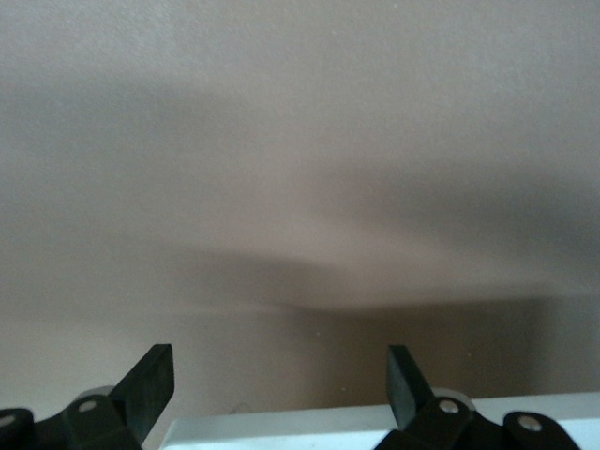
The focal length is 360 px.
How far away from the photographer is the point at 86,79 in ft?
0.580

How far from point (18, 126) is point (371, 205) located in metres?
0.188

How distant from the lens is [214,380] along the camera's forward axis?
236 mm

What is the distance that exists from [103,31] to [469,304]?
9.35 inches

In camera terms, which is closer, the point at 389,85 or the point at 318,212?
the point at 389,85

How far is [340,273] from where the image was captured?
0.676 feet

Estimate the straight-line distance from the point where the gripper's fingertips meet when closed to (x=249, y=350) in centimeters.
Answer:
6.8

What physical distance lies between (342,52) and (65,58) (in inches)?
5.26

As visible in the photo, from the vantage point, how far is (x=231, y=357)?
229 millimetres

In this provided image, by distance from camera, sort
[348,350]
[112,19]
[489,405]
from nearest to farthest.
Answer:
[489,405]
[112,19]
[348,350]

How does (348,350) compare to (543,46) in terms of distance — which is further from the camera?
(348,350)

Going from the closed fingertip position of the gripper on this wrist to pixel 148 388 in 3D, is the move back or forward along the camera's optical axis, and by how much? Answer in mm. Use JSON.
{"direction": "back", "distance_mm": 38}

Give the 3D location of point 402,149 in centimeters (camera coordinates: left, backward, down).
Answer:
(-5.0, -18.2, -4.0)

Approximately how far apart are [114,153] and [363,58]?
0.439 feet

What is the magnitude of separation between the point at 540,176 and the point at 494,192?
0.077ft

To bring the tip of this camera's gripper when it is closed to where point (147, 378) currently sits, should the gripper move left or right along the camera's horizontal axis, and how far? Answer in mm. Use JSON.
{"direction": "left", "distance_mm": 44}

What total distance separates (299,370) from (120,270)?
12.5 centimetres

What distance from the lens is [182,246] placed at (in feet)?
0.671

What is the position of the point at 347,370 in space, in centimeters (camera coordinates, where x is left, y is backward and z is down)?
(-2.8, -22.9, 9.0)

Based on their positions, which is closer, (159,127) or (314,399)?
(159,127)

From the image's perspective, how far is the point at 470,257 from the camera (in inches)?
7.87

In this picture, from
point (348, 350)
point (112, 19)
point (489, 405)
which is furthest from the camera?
point (348, 350)

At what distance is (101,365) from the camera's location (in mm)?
236

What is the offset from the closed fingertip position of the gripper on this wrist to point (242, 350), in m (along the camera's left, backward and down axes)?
(0.028, -0.063, 0.014)

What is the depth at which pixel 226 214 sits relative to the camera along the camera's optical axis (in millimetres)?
197

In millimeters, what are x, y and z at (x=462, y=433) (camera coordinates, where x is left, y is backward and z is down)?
(-42, -95, 54)

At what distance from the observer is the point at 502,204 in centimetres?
18.9
